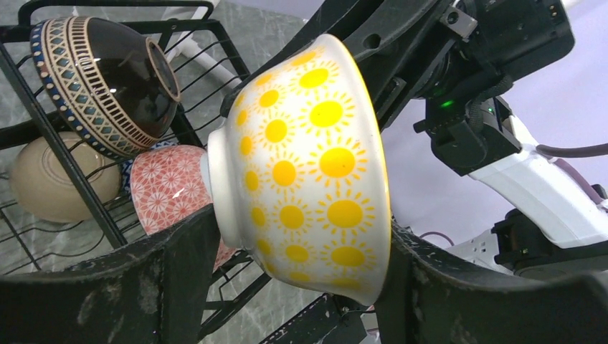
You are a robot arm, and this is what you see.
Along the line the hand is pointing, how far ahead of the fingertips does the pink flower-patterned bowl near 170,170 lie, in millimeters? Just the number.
61
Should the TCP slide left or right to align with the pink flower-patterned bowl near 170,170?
left
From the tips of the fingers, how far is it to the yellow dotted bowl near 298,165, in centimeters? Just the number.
5.6
